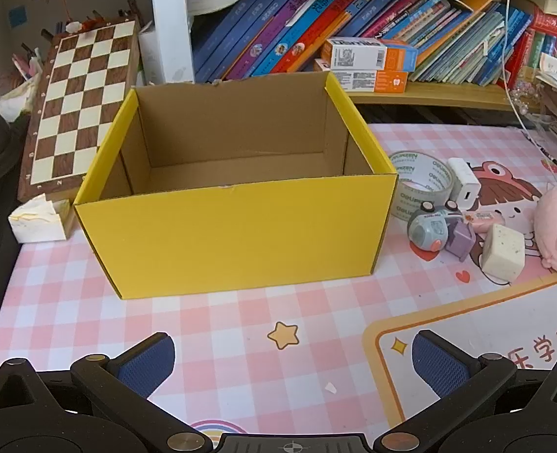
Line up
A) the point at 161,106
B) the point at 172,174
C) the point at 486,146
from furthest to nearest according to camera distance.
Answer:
the point at 486,146
the point at 172,174
the point at 161,106

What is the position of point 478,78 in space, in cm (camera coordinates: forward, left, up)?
(62.5, -40.4, 30.9)

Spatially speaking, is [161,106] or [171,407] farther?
[161,106]

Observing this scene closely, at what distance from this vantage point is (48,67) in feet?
1.422

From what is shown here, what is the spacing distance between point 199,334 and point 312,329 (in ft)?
0.321

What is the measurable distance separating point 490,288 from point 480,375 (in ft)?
0.987

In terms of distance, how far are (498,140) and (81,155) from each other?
65.1cm

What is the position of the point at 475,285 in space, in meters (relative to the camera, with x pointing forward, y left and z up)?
(0.331, -0.201, -0.059)

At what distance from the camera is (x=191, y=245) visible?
0.285 meters

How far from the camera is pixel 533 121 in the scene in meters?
0.577

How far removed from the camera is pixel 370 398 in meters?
0.256

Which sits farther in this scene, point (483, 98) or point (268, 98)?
point (483, 98)

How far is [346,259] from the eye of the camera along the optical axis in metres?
0.320

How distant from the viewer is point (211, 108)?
1.397 ft

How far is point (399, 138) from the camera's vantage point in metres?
0.530

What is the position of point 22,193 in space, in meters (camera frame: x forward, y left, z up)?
(0.375, 0.321, 0.045)

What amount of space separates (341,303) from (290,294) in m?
0.047

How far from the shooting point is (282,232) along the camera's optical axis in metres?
0.287

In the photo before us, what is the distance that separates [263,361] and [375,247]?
0.137 m

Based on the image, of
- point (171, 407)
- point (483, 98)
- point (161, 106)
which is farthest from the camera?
point (483, 98)

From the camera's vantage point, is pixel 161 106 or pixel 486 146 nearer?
pixel 161 106

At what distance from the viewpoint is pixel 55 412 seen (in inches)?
2.38

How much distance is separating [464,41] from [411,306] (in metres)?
0.534
